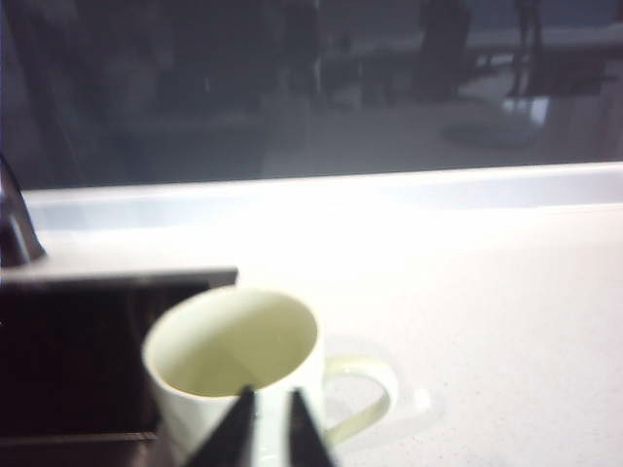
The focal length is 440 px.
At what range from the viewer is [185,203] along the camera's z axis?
0.54 metres

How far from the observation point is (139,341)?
1.213 ft

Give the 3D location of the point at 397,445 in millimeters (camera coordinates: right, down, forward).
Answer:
(48, 128, 266)

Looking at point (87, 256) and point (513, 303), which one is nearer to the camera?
point (513, 303)

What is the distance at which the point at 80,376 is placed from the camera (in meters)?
0.33

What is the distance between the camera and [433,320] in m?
0.37

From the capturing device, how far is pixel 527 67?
510 mm

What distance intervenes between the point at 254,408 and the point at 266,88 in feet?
1.52

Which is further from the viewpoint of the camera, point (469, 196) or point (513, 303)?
point (469, 196)

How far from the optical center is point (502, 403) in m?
0.29

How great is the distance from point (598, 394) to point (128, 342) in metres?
0.35

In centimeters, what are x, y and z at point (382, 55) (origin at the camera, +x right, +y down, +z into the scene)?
(7.3, -19.8, 49.9)

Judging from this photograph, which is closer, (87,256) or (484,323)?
(484,323)

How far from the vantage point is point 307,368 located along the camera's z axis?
20.3 centimetres

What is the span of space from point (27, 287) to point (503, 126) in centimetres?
55.4

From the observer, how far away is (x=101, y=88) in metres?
0.50

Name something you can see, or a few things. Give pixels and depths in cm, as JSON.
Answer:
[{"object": "mug", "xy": [234, 351], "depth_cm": 25.7}, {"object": "sink", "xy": [67, 351], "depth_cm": 36.4}]

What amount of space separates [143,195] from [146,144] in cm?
6.1
